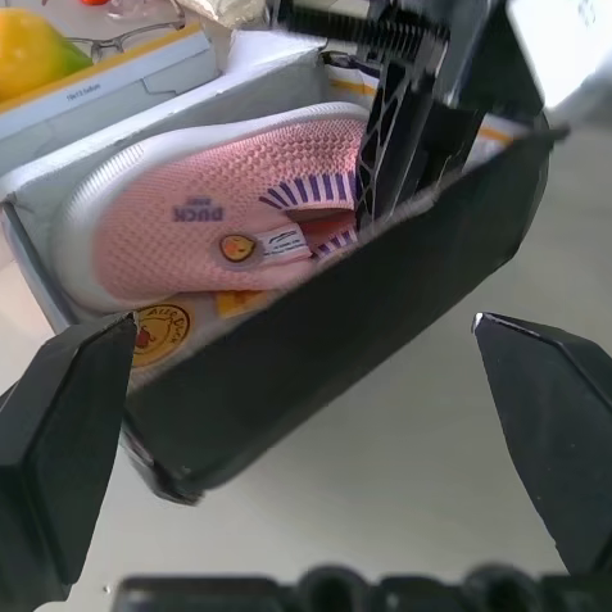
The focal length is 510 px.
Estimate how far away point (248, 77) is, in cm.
25.0
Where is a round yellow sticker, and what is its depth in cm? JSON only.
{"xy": [166, 323], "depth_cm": 22.5}
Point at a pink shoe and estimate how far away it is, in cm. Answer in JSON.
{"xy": [234, 207], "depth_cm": 22.1}
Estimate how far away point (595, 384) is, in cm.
6.9
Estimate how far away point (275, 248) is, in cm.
23.0
